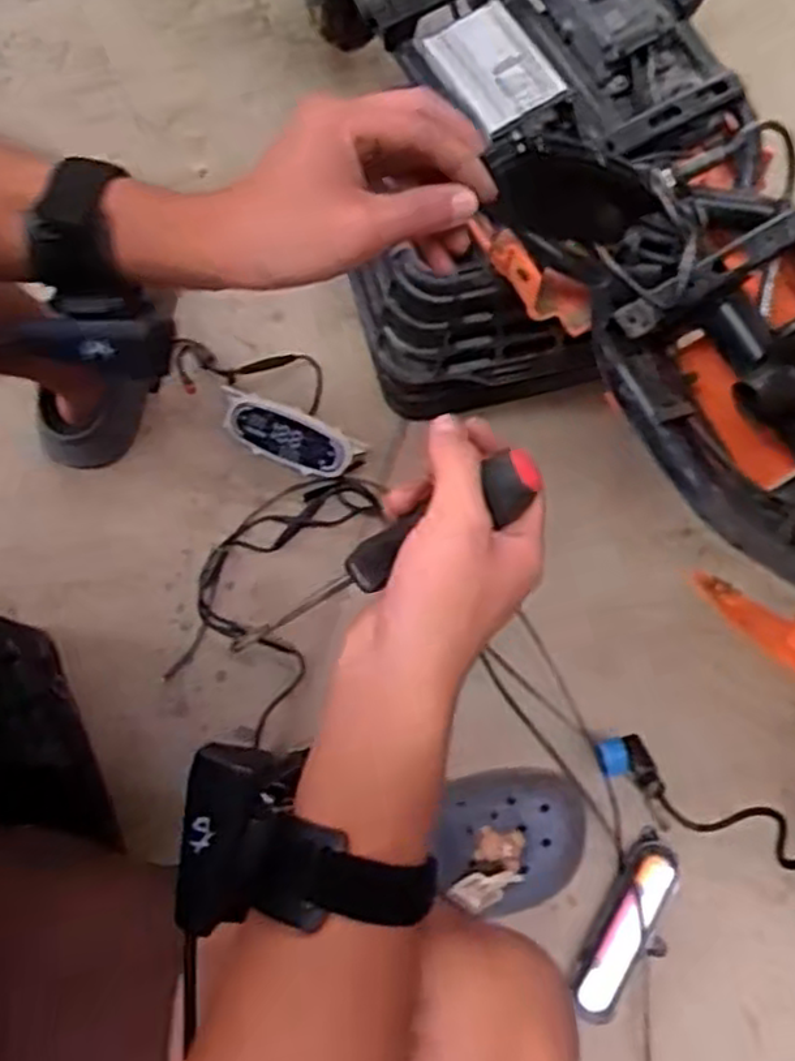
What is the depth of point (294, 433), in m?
0.828
